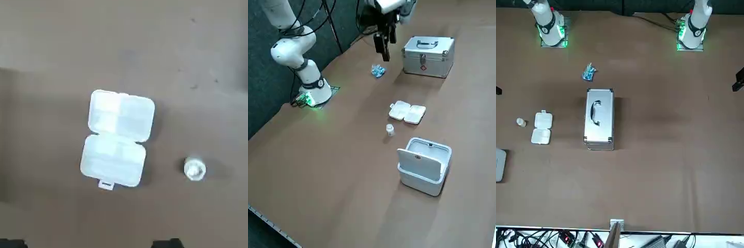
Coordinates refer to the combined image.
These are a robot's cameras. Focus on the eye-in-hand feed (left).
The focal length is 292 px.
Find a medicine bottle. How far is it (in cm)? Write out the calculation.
Position in the image: (194, 167)
Opposite edges: (194, 157), (194, 181)
Span in pixels = 181 - 157 = 24 px
True span ≈ 3.8 cm
Depth = focal length · true span / span in pixels = 292 · 3.8 / 24 = 46.2 cm
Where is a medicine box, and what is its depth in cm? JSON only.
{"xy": [117, 146], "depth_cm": 50.8}
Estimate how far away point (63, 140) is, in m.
0.546
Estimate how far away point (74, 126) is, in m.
0.535
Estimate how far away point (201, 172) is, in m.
0.455
